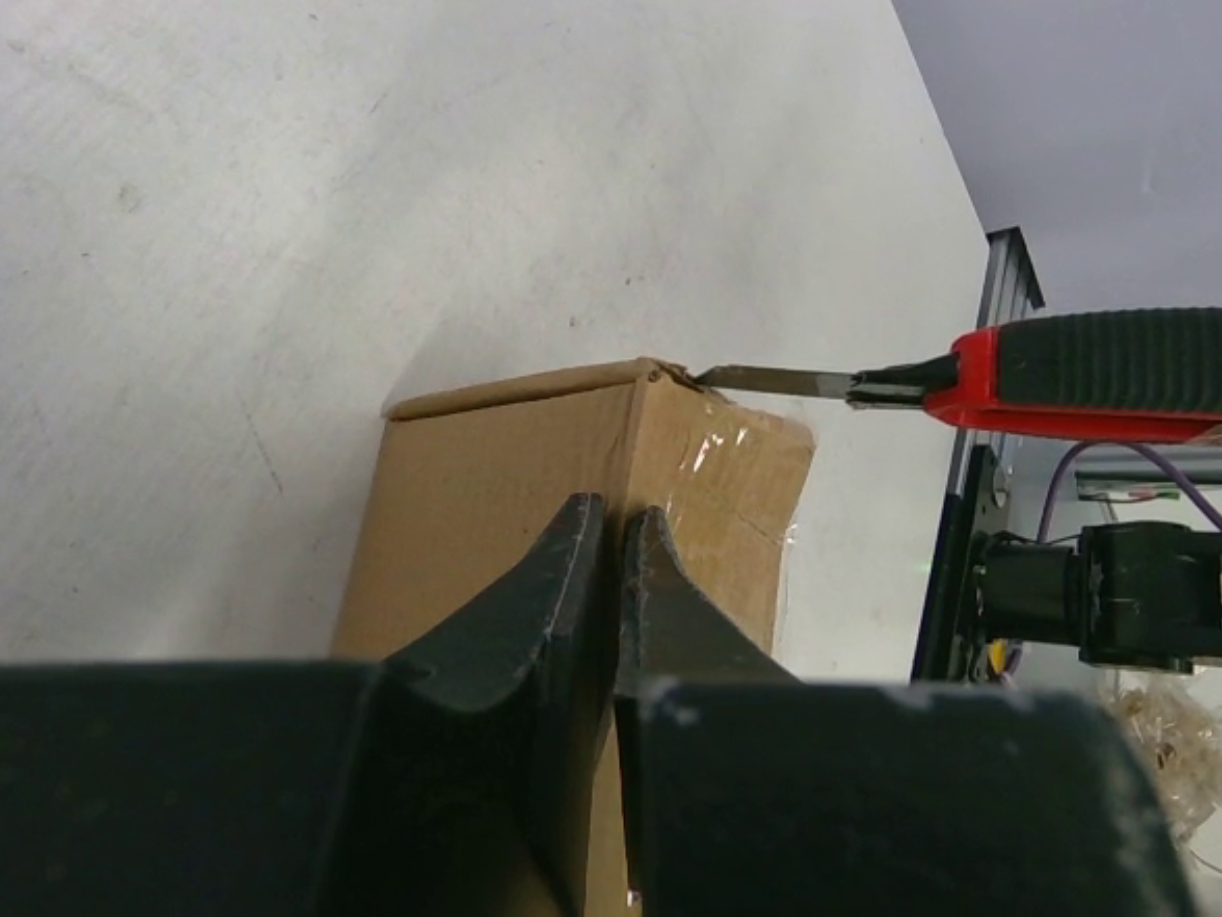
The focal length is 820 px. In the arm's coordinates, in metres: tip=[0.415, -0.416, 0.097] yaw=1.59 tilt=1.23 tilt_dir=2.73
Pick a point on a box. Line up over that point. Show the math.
Box: pixel (481, 464)
Spot straight below the gripper: (482, 523)
Error right in the image ≈ -0.002 m
Error up in the image ≈ 0.013 m
Image right, in the arm's axes = (cos(yaw), sin(yaw)) = (cos(1.59), sin(1.59)) = (-0.019, 1.000)
Image up, in the arm's axes = (-sin(yaw), cos(yaw)) = (-1.000, -0.019)
Move = error right × image right + error up × image up = -0.002 × (-0.019, 1.000) + 0.013 × (-1.000, -0.019) = (-0.013, -0.002) m
New position = tip + move = (0.415, -0.416) + (-0.013, -0.002) = (0.402, -0.418) m
Distance to move = √((-0.013)² + (-0.002)²) = 0.013 m
Lined up already (within 0.02 m)? 0.013 < 0.02, so yes
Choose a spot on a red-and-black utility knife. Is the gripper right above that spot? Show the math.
Red-and-black utility knife: pixel (1187, 375)
Spot straight below the gripper: (482, 523)
Error right in the image ≈ 0.025 m
Error up in the image ≈ 0.021 m
Image right, in the arm's axes = (cos(yaw), sin(yaw)) = (cos(1.59), sin(1.59)) = (-0.019, 1.000)
Image up, in the arm's axes = (-sin(yaw), cos(yaw)) = (-1.000, -0.019)
Move = error right × image right + error up × image up = 0.025 × (-0.019, 1.000) + 0.021 × (-1.000, -0.019) = (-0.021, 0.025) m
New position = tip + move = (0.415, -0.416) + (-0.021, 0.025) = (0.394, -0.391) m
Distance to move = √((-0.021)² + 0.025²) = 0.033 m
Lined up (within 0.02 m)? 0.033 ≥ 0.02, so no
